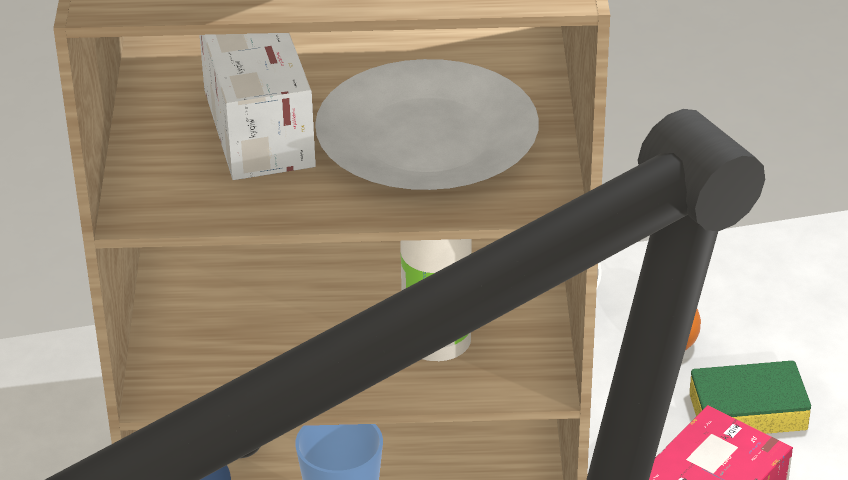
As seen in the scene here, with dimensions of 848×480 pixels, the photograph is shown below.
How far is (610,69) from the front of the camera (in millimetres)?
3893

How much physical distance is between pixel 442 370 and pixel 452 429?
23.2 centimetres

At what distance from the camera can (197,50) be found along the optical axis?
1862 millimetres

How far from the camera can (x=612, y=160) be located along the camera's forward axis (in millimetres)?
3681

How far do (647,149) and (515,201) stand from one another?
290mm

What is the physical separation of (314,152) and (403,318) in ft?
1.386

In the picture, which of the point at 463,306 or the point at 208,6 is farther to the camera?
the point at 208,6

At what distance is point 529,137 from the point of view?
1732mm

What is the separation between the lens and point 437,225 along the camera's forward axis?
167.0 centimetres

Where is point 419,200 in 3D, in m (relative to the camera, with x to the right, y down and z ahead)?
(-0.004, -0.031, 1.695)

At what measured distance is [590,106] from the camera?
162.6 cm

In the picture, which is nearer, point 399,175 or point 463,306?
point 463,306

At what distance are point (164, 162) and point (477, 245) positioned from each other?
0.343 metres

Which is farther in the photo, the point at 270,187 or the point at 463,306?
the point at 270,187

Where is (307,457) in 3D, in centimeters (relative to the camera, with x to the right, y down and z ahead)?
(-10.2, 19.1, 190.8)

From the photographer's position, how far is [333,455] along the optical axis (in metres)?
1.930

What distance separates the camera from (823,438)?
204.6cm
